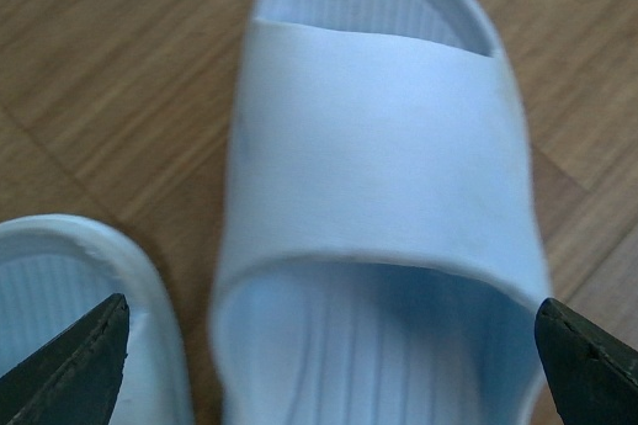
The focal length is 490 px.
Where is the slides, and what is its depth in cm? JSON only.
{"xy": [384, 147], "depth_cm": 11.6}
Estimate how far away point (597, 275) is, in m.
0.164
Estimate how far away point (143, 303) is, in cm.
14.0
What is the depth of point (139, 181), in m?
0.169
